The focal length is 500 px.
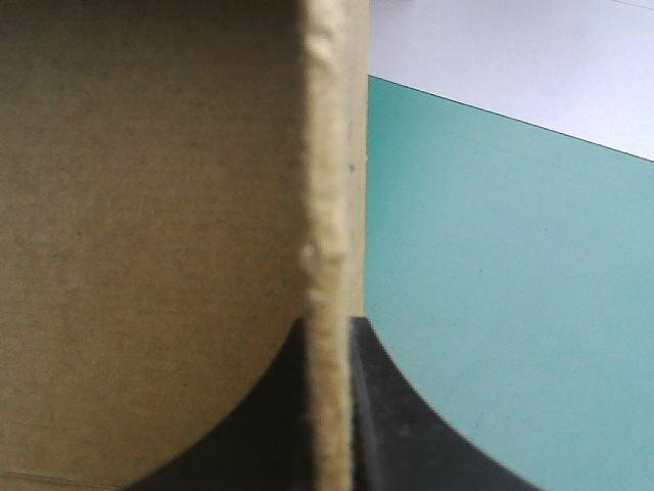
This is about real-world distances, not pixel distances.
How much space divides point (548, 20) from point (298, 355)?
77.7 cm

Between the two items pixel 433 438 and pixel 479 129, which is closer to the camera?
pixel 433 438

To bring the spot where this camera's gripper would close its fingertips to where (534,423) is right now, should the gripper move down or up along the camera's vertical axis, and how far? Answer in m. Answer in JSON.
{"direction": "down", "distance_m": 0.138}

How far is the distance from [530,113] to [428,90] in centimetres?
13.0

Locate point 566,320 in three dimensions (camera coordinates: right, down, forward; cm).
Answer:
(22.7, 9.3, 47.9)

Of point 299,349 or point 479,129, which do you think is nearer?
point 299,349

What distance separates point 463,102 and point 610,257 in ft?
0.840

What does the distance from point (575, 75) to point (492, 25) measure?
0.467ft

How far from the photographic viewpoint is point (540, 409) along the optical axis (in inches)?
17.13

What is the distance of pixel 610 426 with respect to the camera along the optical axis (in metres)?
0.426

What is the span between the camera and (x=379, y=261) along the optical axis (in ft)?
1.713

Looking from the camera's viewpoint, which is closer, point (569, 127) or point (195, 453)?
point (195, 453)

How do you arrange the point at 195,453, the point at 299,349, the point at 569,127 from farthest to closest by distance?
the point at 569,127, the point at 299,349, the point at 195,453

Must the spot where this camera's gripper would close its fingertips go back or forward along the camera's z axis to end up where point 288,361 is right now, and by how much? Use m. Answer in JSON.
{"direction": "back", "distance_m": 0.027}

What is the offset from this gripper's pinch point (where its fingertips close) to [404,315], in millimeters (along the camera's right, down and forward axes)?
(74, 58, 365)

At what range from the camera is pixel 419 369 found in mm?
457

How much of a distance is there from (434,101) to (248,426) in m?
0.626

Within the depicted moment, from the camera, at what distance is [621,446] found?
417 mm

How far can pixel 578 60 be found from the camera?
681 millimetres

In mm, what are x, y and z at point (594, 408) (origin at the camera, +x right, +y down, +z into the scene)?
(228, 159, 434)

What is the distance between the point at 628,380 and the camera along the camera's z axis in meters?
0.446

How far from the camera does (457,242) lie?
531 millimetres

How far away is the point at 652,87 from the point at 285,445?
74.6 centimetres

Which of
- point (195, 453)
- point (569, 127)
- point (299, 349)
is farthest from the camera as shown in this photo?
point (569, 127)

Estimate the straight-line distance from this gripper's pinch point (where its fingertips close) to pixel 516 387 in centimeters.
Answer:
38.1

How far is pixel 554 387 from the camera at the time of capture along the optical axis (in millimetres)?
445

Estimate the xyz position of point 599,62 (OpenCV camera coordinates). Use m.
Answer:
(0.363, -0.211, 0.678)
